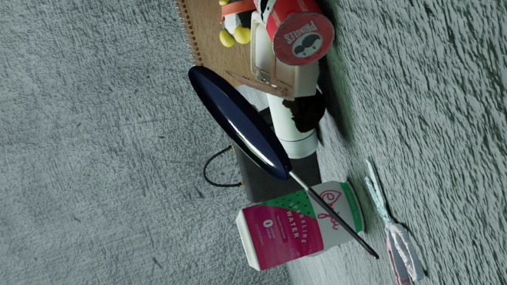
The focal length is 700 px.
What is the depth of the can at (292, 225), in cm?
98.0
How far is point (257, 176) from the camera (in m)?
1.206
